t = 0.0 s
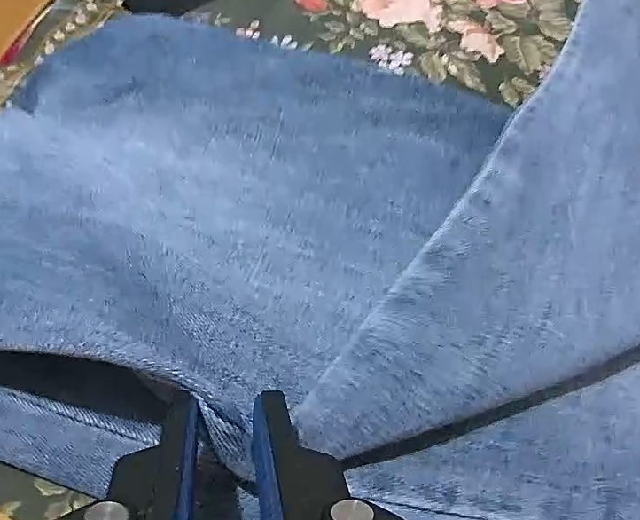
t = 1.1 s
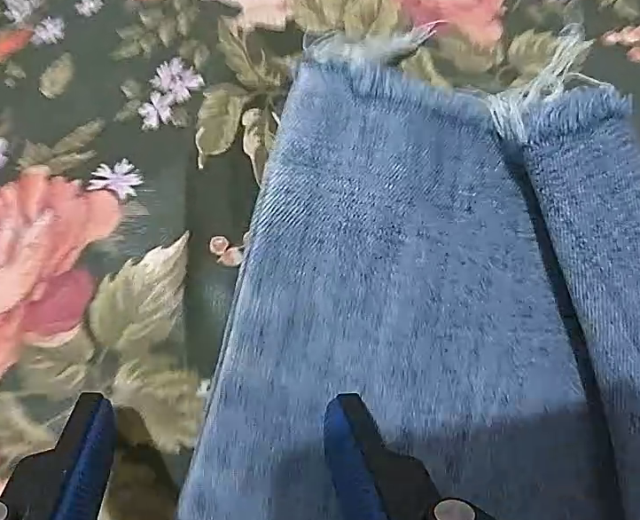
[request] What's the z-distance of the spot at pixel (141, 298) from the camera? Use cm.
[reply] 12.6
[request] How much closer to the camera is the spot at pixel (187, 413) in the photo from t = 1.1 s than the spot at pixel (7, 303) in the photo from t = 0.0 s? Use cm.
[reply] 3.3
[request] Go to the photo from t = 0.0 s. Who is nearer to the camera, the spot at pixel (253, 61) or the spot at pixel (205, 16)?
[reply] spot at pixel (253, 61)
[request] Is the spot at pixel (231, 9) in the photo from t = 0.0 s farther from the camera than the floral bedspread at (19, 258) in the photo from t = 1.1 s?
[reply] yes
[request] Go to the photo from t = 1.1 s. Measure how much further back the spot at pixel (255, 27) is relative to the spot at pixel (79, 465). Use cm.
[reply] 8.3
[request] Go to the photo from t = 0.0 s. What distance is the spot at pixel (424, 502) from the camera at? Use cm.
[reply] 12.8
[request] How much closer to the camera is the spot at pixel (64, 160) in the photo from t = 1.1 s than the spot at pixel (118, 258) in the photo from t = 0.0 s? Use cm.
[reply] 2.4
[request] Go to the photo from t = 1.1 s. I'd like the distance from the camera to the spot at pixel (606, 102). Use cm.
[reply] 13.3
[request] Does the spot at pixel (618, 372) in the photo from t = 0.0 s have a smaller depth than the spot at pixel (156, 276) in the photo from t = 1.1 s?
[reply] no
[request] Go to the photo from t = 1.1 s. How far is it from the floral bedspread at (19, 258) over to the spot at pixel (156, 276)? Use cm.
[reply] 4.1
